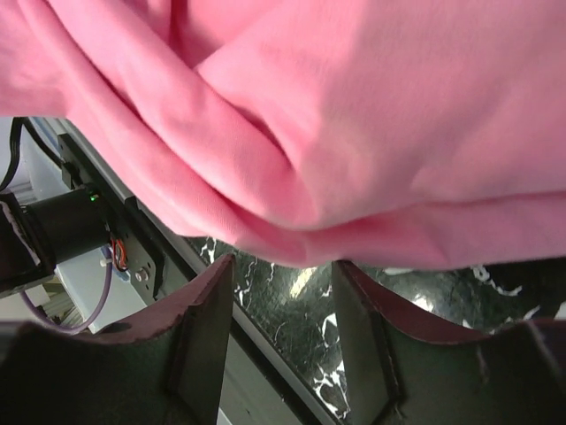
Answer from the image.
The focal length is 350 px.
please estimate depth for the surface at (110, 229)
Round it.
The surface at (110, 229) sits about 35cm away.
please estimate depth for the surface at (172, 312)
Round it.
The surface at (172, 312) sits about 8cm away.
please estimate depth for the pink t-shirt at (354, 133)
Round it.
The pink t-shirt at (354, 133) sits about 10cm away.
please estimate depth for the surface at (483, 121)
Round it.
The surface at (483, 121) sits about 9cm away.
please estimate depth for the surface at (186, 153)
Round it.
The surface at (186, 153) sits about 14cm away.
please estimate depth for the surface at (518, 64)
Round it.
The surface at (518, 64) sits about 8cm away.
